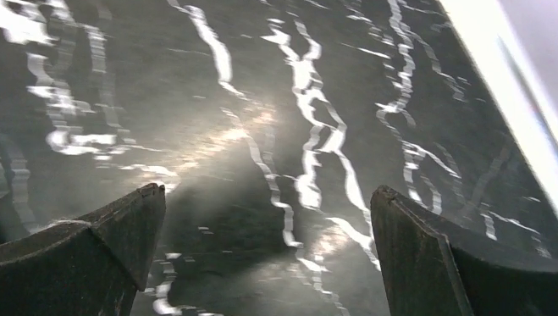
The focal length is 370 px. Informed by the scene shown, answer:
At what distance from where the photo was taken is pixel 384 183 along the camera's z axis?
0.229m

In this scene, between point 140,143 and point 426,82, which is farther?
point 426,82

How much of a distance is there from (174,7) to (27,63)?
8.7 centimetres

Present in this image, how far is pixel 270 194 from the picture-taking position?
0.716ft

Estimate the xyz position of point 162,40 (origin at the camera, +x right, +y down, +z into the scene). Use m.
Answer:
(-0.068, -0.069, 0.214)

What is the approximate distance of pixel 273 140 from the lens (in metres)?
0.220

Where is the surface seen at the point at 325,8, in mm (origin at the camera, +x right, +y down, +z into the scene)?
(29, -94, 229)

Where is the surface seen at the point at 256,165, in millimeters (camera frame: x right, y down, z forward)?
(-13, 4, 218)

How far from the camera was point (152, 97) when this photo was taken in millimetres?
211

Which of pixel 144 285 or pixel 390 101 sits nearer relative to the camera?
pixel 144 285

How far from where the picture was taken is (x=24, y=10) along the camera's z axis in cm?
20.3

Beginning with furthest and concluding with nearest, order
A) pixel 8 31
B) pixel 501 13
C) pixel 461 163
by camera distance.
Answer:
1. pixel 501 13
2. pixel 461 163
3. pixel 8 31

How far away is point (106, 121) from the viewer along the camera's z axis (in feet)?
0.679

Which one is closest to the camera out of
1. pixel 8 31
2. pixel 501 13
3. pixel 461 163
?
pixel 8 31

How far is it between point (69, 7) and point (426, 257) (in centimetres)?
22.3

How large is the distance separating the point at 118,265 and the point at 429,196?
7.47 inches

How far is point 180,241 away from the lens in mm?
209

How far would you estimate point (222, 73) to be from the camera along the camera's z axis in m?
0.218

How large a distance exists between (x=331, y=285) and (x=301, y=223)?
0.041 metres

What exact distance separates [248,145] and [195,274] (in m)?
0.080

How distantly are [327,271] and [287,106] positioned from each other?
0.102 m

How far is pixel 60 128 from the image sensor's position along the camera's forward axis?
20.3cm

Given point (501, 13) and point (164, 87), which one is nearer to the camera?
point (164, 87)
